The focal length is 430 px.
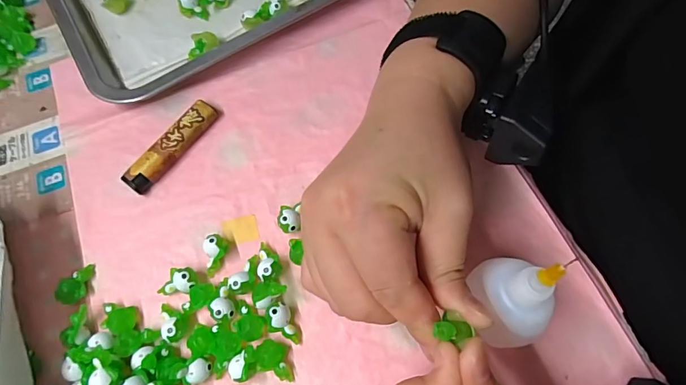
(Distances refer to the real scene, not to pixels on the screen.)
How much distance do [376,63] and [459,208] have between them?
0.593 ft

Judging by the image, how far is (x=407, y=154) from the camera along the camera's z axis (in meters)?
0.181

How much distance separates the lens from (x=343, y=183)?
0.174m

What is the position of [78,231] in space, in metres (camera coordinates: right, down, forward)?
(-0.180, 0.026, 0.290)

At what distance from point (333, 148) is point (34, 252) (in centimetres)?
21.3

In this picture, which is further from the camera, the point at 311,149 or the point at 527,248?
the point at 311,149

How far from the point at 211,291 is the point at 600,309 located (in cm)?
23.2

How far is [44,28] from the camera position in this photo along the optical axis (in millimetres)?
360

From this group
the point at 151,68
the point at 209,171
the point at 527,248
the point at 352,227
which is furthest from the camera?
the point at 151,68

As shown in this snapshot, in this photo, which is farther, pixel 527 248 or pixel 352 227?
pixel 527 248

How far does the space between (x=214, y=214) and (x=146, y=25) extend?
188 mm

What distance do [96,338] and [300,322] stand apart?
0.120 metres

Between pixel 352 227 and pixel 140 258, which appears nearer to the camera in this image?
pixel 352 227

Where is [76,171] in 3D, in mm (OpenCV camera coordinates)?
(-192, -15, 306)

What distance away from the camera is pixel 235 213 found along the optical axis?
28.9 centimetres

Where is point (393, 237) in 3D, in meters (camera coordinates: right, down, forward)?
(0.020, 0.018, 0.171)

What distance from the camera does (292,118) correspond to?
317 mm

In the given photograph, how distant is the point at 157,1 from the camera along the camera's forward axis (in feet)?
1.207

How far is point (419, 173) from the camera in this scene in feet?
0.589

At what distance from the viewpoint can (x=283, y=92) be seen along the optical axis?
32.6 cm

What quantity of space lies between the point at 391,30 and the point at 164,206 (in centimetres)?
21.8

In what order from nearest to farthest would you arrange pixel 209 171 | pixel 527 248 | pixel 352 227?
1. pixel 352 227
2. pixel 527 248
3. pixel 209 171

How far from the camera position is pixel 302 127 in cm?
31.4
